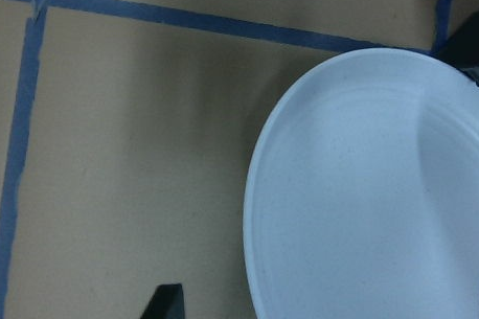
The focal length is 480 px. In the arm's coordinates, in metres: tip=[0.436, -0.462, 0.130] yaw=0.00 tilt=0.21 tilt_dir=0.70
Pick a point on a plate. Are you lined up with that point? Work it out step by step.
Plate: at (398, 188)
Spot straight below the gripper: (296, 246)
Gap right in the picture: about 0.062 m
Gap up in the picture: about 0.021 m
Picture right, in the arm's axes = (cos(yaw), sin(yaw)) = (cos(0.00), sin(0.00)) = (1.000, 0.000)
Picture up, in the arm's axes = (-sin(yaw), cos(yaw)) = (0.000, 1.000)
Move = gap right * picture right + gap up * picture up = 0.062 * (1.000, 0.000) + 0.021 * (0.000, 1.000) = (0.062, 0.021) m
New position = tip + move = (0.436, -0.462) + (0.062, 0.021) = (0.498, -0.441) m
Distance to move = sqrt(0.062^2 + 0.021^2) = 0.065 m
Lined up (within 0.02 m)? 0.065 >= 0.02, so no
